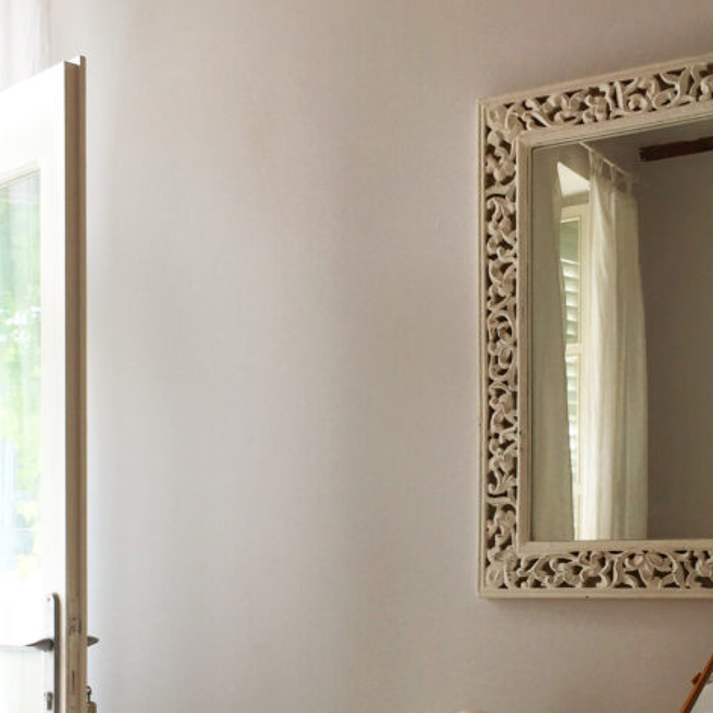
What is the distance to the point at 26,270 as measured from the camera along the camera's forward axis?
2317mm

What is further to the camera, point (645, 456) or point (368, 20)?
point (368, 20)

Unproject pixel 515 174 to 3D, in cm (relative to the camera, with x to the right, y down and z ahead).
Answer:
(25, -28, 214)

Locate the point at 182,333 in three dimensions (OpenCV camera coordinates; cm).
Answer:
(-33, -4, 251)

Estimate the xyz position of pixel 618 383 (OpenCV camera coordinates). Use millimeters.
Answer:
(391, 42, 2024)

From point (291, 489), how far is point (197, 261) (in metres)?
0.48

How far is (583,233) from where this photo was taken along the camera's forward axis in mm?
2086

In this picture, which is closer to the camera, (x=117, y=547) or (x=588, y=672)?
(x=588, y=672)

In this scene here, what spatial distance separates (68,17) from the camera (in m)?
2.74

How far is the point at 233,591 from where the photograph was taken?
239 centimetres

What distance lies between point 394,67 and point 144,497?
0.91 m

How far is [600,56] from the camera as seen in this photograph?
6.93 ft

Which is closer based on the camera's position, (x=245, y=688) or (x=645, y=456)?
(x=645, y=456)

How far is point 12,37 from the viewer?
2.68 meters

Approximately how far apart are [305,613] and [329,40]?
1.01 m

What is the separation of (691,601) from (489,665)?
343 mm

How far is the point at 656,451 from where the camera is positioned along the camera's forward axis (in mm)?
1987

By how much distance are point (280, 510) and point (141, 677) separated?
1.48ft

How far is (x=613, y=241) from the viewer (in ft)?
6.76

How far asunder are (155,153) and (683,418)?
46.0 inches

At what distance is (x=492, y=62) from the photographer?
2.22m
